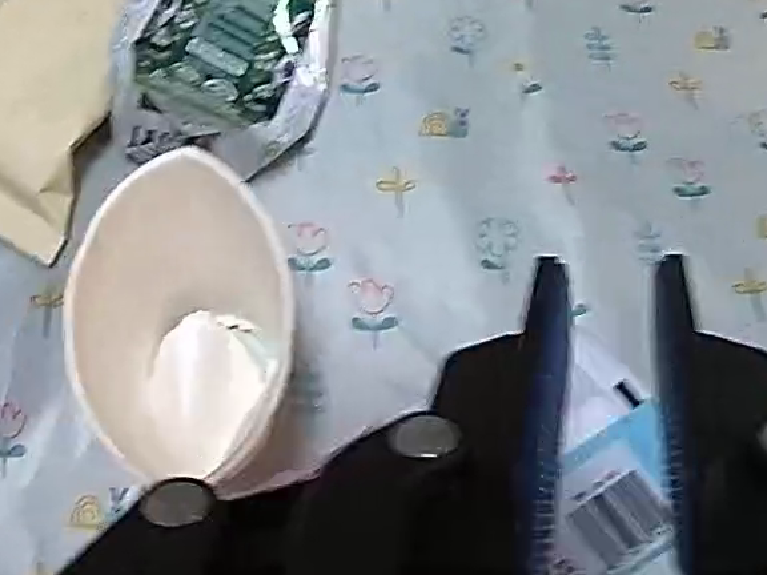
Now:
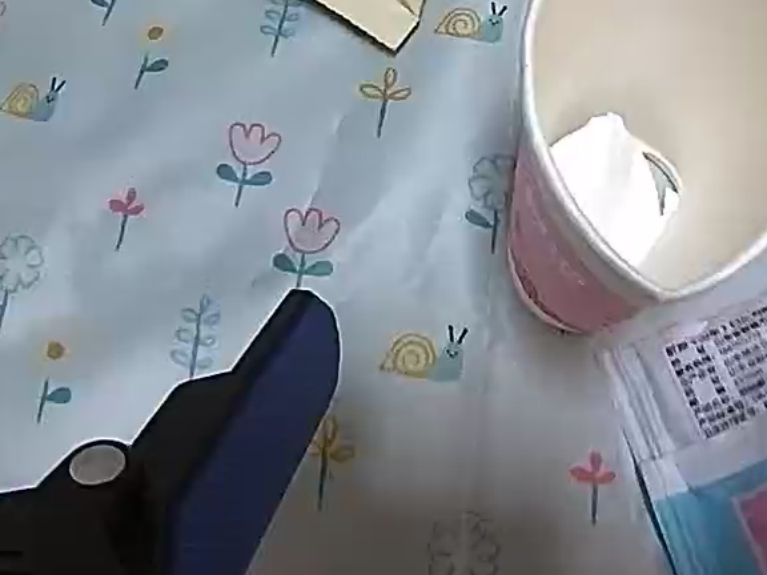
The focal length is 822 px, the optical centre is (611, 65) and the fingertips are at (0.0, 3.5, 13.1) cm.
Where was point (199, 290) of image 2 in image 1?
out of view
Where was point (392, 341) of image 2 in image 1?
[73, 503]
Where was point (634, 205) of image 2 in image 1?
[230, 383]
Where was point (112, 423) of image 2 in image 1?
out of view
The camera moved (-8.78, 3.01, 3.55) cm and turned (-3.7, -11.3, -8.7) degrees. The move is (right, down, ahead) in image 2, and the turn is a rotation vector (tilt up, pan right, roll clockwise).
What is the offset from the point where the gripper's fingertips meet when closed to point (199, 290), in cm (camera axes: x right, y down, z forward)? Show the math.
In image 1: out of view, so can't triangulate
Depth: about 18.0 cm
Right of the camera: about -10.2 cm
Down from the camera: about 5.6 cm
Offset = (right, down, depth) - fingertips = (-10.2, 5.6, 18.0) - (0.0, 3.5, 13.1) = (-10.2, 2.1, 4.9) cm
Would the fingertips close on that exact spot? no
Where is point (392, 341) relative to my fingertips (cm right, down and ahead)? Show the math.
In image 1: (73, 503)
Lens distortion: too large to triangulate
Depth: about 18.5 cm
Right of the camera: about -5.3 cm
Down from the camera: about 6.6 cm
Offset = (right, down, depth) - fingertips = (-5.3, 6.6, 18.5) - (0.0, 3.5, 13.1) = (-5.3, 3.1, 5.4) cm
Would the fingertips close on that exact spot? no
